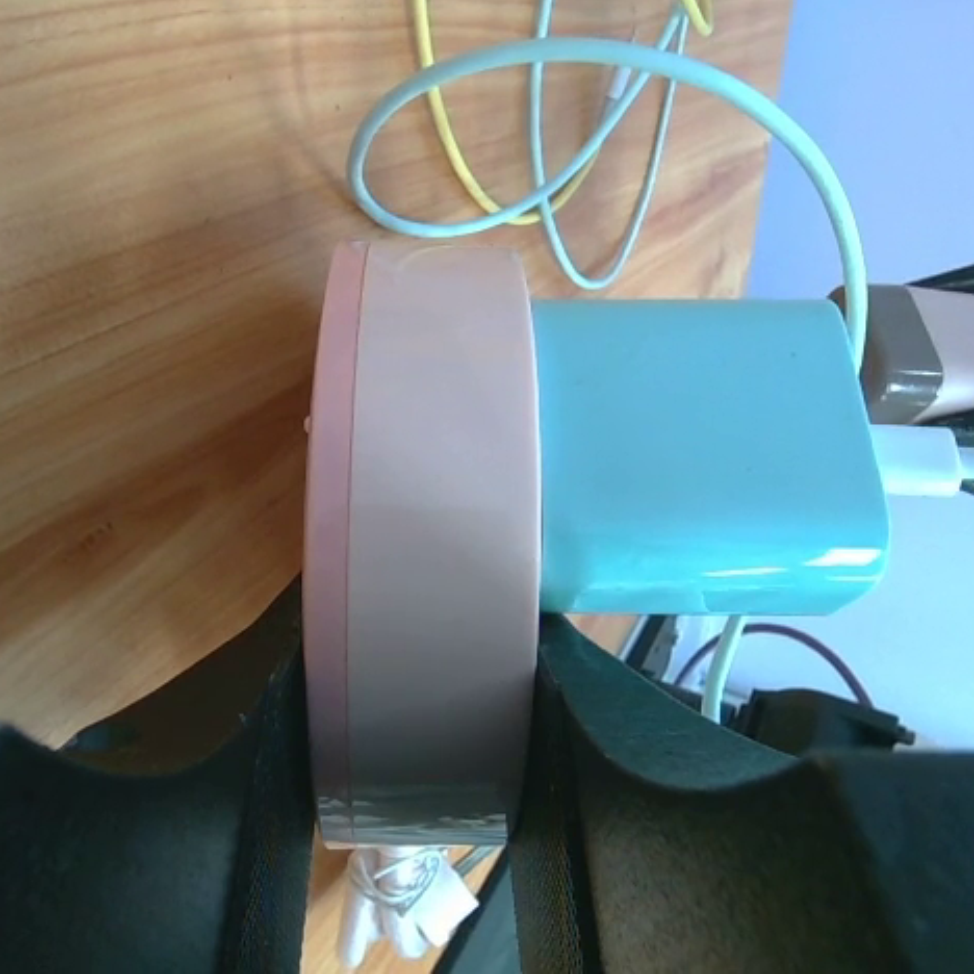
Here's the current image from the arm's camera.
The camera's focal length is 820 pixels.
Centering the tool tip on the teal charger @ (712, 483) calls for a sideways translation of 1.5 in to the right.
